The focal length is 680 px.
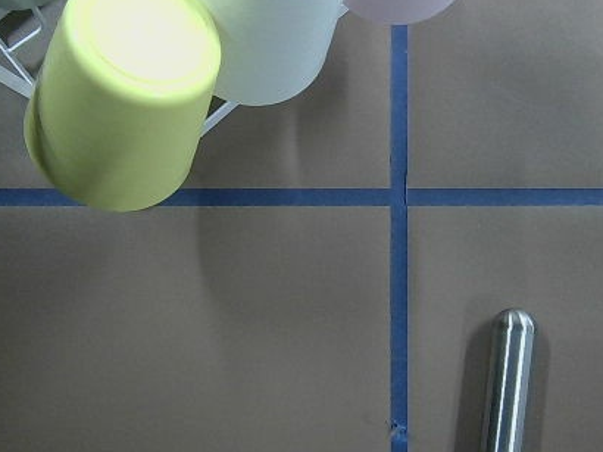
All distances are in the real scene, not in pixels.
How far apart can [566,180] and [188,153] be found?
0.726 ft

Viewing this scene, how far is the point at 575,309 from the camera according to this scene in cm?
38.6

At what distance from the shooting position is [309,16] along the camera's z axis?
264mm

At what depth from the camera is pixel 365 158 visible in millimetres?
396

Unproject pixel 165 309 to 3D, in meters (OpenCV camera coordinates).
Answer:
(-0.078, 0.048, 0.393)

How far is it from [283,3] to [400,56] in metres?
0.160

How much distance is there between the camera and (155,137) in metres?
0.264

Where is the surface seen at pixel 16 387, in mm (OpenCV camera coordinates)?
(-164, 93, 392)

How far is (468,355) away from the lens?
0.386 m

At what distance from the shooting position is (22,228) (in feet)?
1.306

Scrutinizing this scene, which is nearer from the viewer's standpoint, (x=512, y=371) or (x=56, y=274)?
(x=512, y=371)

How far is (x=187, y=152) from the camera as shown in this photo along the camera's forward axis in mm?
295

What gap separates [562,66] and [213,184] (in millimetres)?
211

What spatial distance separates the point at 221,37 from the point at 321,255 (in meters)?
0.155

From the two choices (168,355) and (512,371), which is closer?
(512,371)

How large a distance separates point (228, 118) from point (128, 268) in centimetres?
10.4

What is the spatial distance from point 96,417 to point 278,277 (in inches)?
5.20

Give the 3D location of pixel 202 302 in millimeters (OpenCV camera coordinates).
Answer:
(-57, 44, 392)

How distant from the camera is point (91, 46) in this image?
0.239 metres

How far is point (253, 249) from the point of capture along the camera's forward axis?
1.292 ft
